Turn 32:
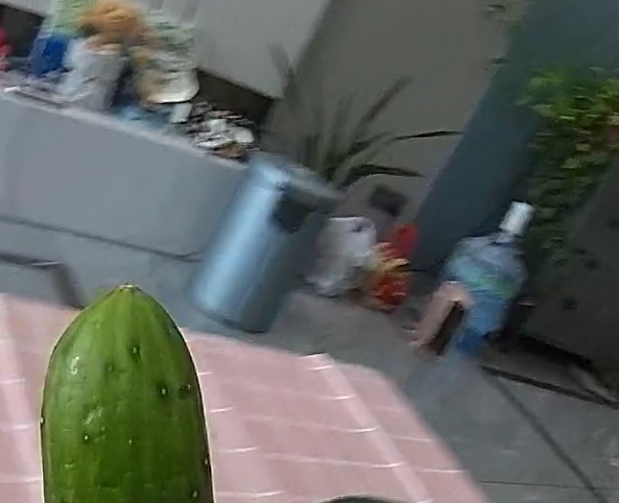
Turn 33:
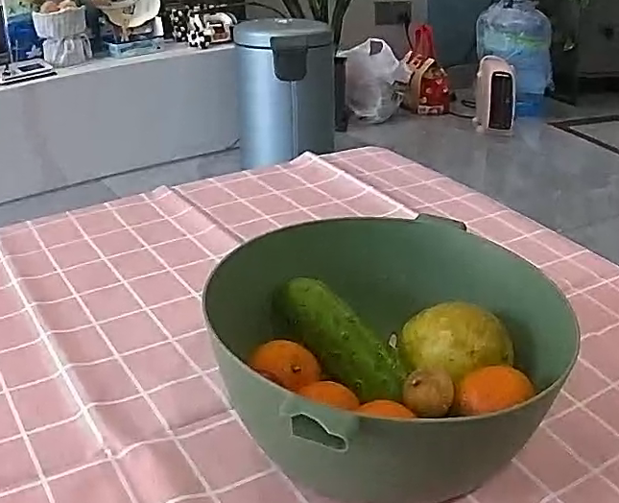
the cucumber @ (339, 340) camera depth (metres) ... 0.4
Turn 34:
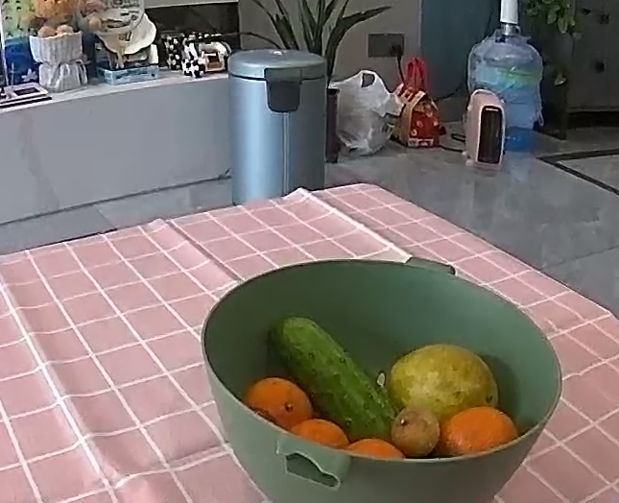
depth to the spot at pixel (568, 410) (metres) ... 0.5
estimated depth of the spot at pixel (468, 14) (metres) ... 2.7
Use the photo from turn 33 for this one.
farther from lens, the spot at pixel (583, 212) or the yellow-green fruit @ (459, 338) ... spot at pixel (583, 212)
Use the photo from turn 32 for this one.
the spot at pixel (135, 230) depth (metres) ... 1.9
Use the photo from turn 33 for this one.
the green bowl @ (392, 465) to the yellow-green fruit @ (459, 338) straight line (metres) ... 0.1
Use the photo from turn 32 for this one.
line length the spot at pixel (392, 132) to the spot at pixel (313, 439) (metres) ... 2.0
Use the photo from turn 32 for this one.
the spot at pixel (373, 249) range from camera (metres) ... 2.3
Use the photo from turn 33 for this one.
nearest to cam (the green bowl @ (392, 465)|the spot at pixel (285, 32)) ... green bowl @ (392, 465)
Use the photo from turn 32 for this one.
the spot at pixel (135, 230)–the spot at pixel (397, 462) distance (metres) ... 1.4
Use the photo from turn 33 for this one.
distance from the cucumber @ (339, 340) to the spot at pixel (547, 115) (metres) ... 2.4
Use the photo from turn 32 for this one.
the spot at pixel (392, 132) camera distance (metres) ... 2.5
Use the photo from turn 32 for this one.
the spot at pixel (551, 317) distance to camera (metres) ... 2.9
